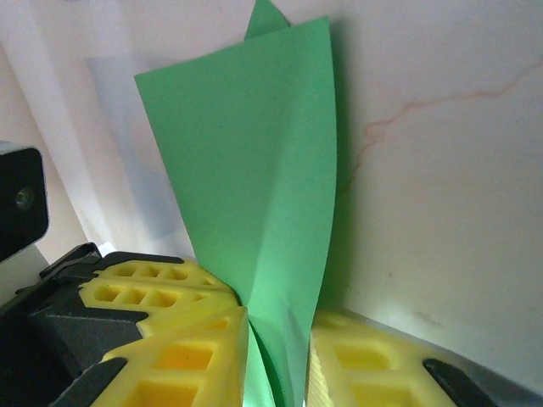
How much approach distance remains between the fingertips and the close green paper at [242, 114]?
~0.020 metres.

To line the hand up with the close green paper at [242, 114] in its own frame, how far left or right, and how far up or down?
Left by 0.009 metres; up by 0.054 metres.

